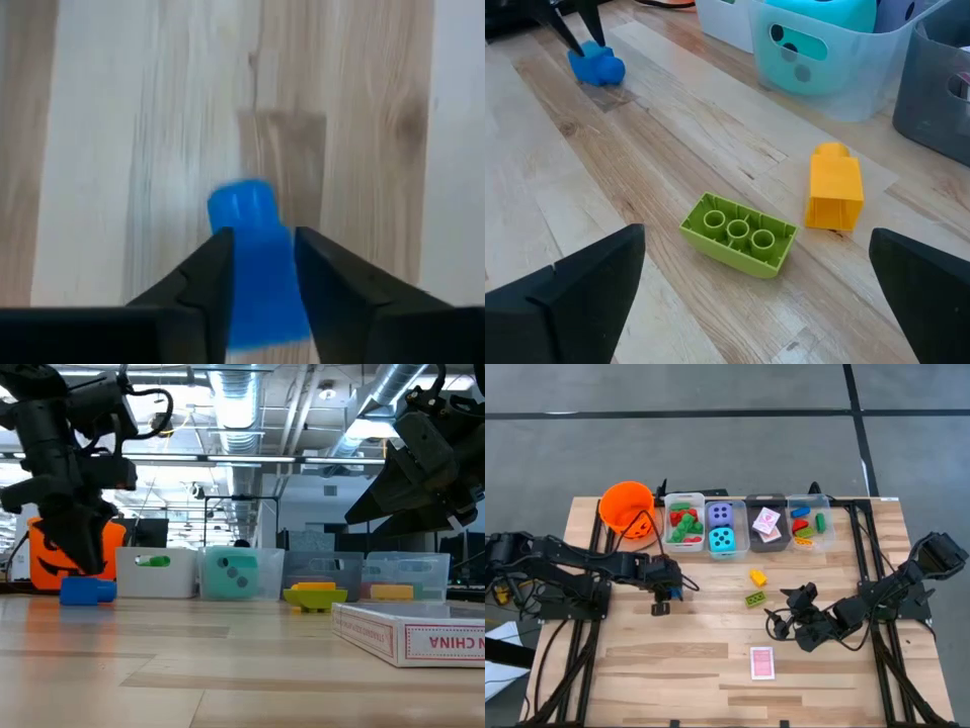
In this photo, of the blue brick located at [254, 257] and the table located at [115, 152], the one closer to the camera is the blue brick.
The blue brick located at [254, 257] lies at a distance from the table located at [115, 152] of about 8 cm.
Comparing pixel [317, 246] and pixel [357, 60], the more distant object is pixel [357, 60].
